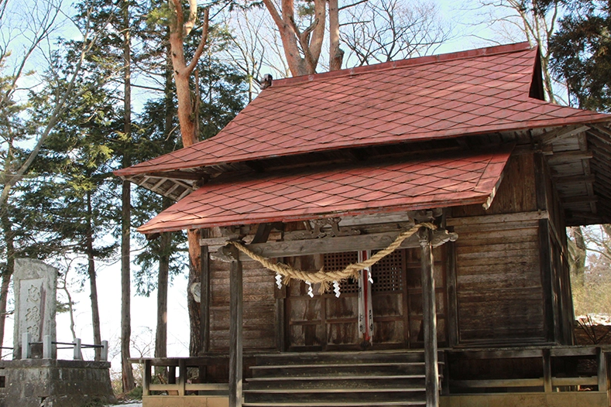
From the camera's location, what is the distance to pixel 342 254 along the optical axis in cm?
1159

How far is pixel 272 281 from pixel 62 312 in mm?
14244

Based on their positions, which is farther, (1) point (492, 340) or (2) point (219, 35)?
(2) point (219, 35)

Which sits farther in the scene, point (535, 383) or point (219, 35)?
point (219, 35)

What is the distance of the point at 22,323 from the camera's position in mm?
14551

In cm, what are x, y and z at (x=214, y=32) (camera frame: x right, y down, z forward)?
(-275, -514, 2231)

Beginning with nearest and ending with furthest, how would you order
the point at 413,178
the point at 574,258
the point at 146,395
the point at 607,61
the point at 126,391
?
the point at 413,178 < the point at 146,395 < the point at 607,61 < the point at 126,391 < the point at 574,258

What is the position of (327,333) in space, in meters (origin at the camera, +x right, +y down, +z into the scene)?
(0.34, 2.00, 11.44)

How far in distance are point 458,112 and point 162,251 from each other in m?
13.0

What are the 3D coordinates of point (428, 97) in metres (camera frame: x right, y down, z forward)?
(1.94, -1.67, 11.85)

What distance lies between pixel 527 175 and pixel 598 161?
174cm

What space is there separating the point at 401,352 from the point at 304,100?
17.6ft

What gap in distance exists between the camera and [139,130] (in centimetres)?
2301

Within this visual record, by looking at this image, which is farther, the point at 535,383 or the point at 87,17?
the point at 87,17

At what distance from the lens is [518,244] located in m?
10.7

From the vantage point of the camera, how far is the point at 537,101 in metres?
10.5

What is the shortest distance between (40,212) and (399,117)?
14098mm

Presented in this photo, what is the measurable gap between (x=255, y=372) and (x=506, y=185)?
4512 millimetres

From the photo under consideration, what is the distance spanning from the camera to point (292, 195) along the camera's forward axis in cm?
973

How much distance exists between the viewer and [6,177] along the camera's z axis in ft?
66.4

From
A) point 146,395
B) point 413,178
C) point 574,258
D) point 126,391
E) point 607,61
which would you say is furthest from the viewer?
point 574,258

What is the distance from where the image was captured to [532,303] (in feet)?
34.4

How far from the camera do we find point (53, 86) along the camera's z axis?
22082mm
